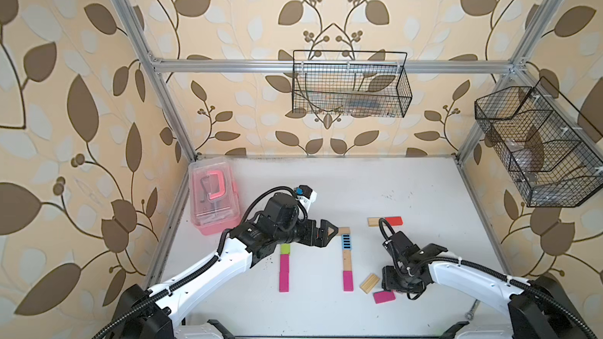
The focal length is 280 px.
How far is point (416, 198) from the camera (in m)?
1.091
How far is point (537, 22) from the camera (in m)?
0.816
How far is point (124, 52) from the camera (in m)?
0.877
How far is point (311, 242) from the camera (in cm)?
68.5
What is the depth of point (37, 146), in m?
0.567
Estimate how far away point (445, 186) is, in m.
1.135
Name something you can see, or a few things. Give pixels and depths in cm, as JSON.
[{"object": "blue striped block", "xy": [347, 241], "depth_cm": 95.6}, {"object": "natural wood block upright", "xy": [346, 254], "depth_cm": 93.5}, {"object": "pink plastic storage box", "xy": [215, 204], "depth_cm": 96.9}]
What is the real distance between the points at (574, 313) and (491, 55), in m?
0.806
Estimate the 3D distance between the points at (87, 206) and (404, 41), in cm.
100.4
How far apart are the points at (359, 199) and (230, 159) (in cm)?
58.2
